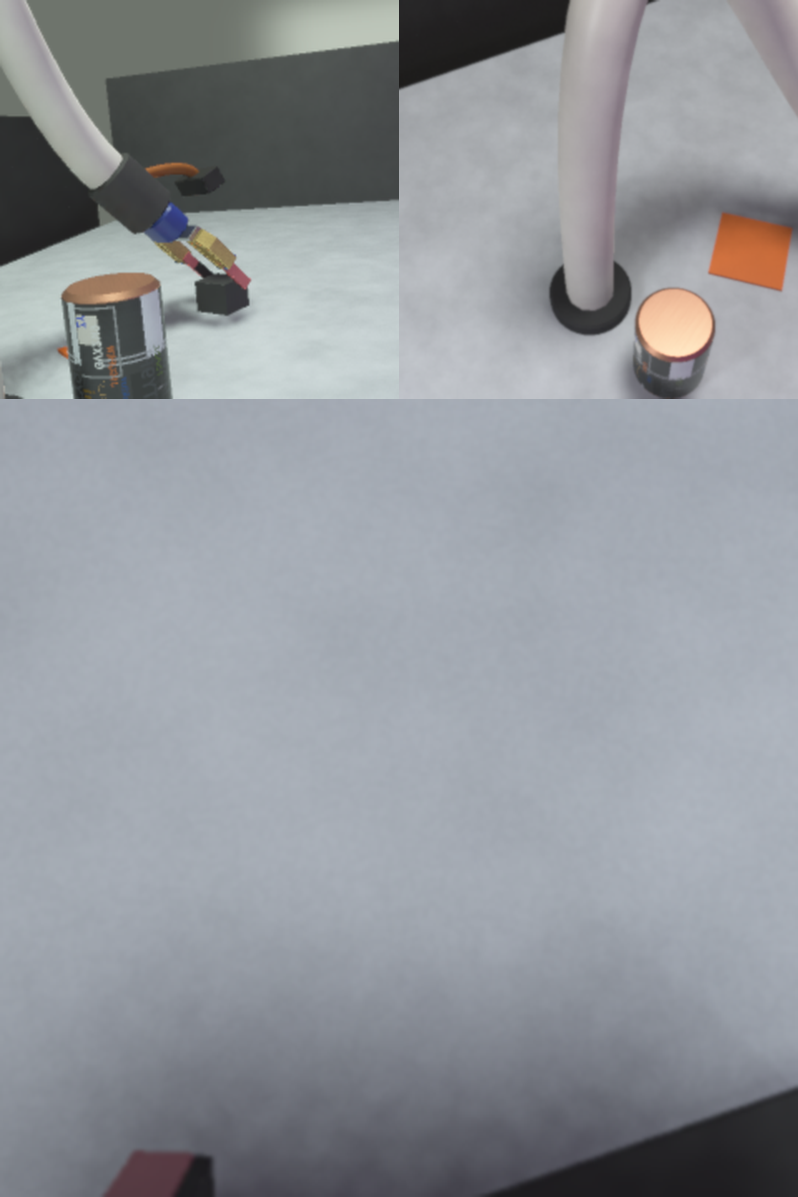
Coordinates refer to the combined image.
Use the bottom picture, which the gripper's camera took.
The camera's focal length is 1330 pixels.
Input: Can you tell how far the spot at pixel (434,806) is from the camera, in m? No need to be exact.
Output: 0.16 metres
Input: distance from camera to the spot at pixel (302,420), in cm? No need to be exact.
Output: 18 centimetres
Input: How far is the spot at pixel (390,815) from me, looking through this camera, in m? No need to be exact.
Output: 0.16 metres
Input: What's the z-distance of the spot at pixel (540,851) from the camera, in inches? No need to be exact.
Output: 6 inches
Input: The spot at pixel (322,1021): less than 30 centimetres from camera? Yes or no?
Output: Yes
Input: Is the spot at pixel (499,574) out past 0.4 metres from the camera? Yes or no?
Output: No
